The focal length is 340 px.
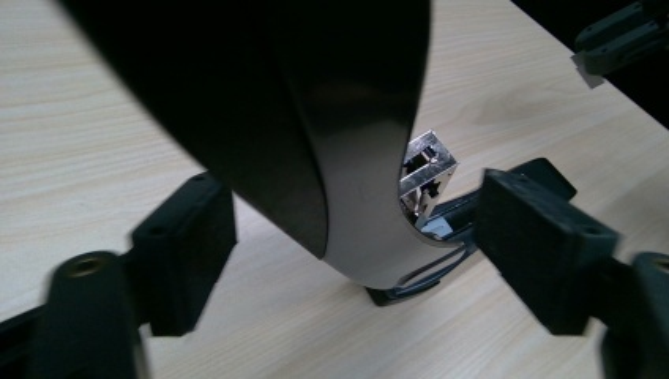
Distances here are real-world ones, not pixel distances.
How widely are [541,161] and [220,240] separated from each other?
12.90 inches

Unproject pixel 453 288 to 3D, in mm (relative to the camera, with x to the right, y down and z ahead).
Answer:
(84, 70, 242)

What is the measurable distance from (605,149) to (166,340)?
47.3cm

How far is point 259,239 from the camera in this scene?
225 millimetres

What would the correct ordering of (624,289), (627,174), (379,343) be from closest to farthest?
(624,289), (379,343), (627,174)

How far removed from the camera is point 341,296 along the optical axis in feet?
0.716

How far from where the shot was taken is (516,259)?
87 millimetres

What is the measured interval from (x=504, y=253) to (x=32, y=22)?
1.238 ft

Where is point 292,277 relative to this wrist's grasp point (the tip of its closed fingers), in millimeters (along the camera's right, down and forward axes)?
(-36, 53, 106)

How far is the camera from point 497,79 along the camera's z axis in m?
0.418

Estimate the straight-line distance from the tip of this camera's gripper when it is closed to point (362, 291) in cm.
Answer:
12.9

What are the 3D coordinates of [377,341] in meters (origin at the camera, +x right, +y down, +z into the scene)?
(0.026, 0.093, 0.208)

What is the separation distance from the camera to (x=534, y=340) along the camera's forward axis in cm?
23.6

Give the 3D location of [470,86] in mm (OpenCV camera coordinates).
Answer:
(158, -120, 394)

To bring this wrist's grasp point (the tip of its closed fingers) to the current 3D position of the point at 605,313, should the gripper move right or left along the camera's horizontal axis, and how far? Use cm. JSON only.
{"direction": "right", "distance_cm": 4.5}

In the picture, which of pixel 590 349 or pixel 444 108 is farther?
pixel 444 108

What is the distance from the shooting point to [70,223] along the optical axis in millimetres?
200

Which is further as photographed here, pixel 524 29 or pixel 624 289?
pixel 524 29

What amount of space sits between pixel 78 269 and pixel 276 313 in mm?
150

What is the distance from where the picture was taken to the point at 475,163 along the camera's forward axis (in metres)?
0.321

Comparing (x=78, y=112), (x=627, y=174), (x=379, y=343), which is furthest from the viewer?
(x=627, y=174)

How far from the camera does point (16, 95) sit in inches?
9.33

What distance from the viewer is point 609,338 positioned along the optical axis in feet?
0.216

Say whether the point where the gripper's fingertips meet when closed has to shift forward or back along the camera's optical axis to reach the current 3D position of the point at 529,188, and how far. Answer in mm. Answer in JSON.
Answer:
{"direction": "back", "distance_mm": 22}

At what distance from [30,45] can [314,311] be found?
0.974ft

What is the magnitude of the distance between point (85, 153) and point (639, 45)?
0.378m

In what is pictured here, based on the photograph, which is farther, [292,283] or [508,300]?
[508,300]
